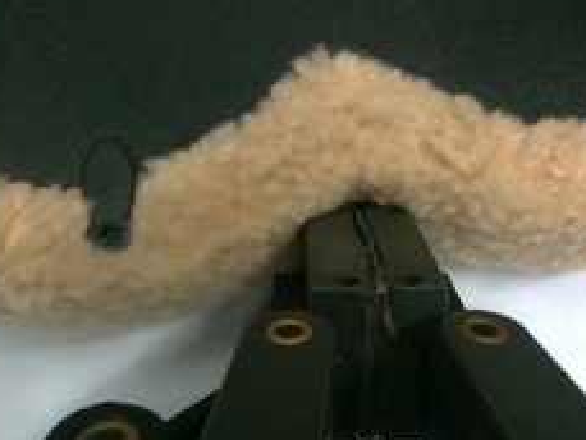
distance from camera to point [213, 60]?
The camera is separated from point [213, 60] by 4.5 in.

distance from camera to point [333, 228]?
The camera is separated from point [333, 228] by 3.6 in.

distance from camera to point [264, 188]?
The camera is separated from point [264, 188] by 3.8 in.

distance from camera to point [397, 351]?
The camera is separated from point [397, 351] by 3.0 in.

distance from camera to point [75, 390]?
The camera is separated from point [75, 390] by 4.8 in.

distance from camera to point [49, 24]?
The camera is separated from point [49, 24] by 4.6 in.

